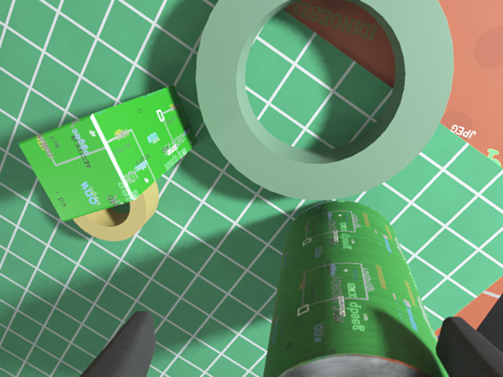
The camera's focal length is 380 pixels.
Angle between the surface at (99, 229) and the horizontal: 1 degree
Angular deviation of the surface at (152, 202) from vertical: 0 degrees
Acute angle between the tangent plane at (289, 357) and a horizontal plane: 90 degrees
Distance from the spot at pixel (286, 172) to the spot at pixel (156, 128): 3 in
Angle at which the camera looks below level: 66 degrees
